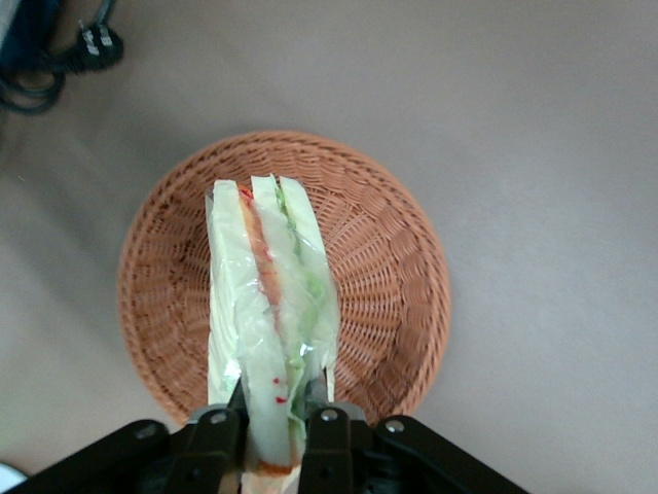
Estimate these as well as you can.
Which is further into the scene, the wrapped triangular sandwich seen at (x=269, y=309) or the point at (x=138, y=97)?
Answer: The point at (x=138, y=97).
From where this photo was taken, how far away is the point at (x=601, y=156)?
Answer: 34.8 cm.
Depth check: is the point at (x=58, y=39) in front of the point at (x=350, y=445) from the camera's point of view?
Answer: No.
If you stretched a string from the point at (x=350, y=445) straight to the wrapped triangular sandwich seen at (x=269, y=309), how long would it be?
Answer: 5.0 cm.
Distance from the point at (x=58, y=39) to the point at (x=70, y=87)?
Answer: 4.6 cm.
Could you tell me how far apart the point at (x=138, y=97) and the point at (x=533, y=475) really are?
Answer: 54.1 cm.
